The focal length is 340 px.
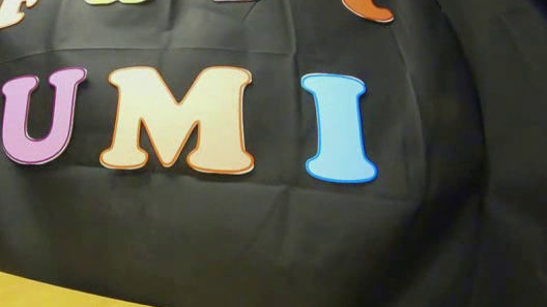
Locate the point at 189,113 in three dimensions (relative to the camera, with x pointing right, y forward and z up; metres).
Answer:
(-0.180, 0.749, 0.103)

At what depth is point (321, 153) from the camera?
741 millimetres

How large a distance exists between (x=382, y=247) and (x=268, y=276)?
26.7 centimetres

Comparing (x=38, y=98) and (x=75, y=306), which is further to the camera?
(x=38, y=98)

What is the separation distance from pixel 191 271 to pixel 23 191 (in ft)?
1.646

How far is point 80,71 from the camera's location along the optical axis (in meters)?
0.781

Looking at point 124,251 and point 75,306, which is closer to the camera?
point 75,306

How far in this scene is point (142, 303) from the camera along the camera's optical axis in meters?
0.642

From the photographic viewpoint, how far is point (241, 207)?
70.1 cm

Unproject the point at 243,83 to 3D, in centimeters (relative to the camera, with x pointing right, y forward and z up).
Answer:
(-5.4, 77.2, 18.0)

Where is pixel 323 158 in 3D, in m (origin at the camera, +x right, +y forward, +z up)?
(0.109, 0.739, -0.007)

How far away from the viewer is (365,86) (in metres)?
0.796

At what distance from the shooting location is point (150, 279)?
2.144 ft

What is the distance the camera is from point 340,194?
0.721 m

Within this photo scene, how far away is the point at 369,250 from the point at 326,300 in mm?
149

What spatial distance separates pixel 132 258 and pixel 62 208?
0.230 metres

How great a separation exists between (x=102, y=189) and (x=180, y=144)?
21.9cm

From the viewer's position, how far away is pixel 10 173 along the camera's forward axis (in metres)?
0.711

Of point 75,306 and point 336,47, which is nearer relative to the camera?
point 75,306

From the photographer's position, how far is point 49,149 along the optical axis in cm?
72.5

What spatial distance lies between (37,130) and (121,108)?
9.77 inches
